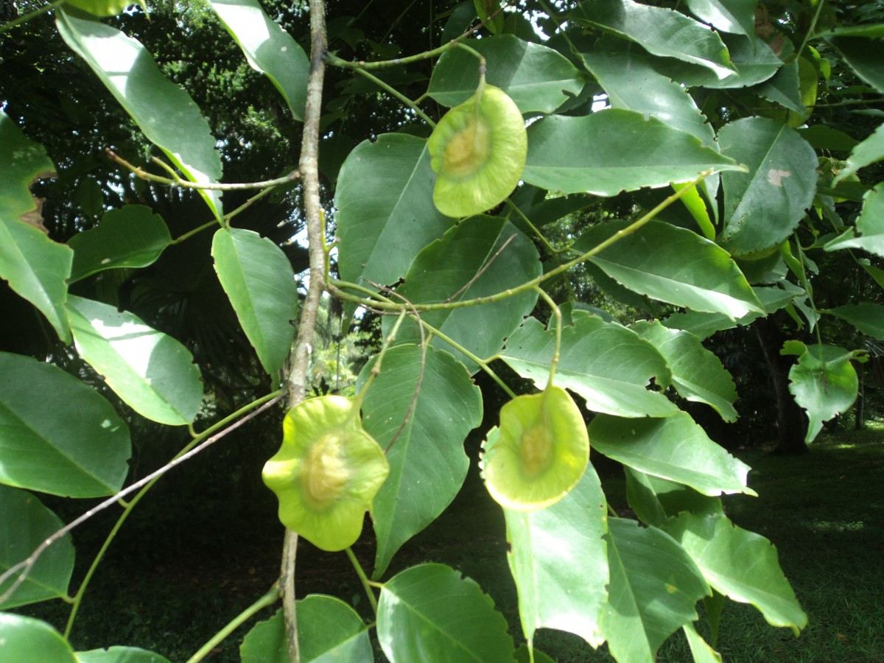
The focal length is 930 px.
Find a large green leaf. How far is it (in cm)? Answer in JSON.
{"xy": [417, 440], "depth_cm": 37.0}
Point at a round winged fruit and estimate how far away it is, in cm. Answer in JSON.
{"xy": [326, 472], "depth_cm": 29.9}
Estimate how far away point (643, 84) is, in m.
0.460
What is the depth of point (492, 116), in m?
0.354
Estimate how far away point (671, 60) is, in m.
0.478
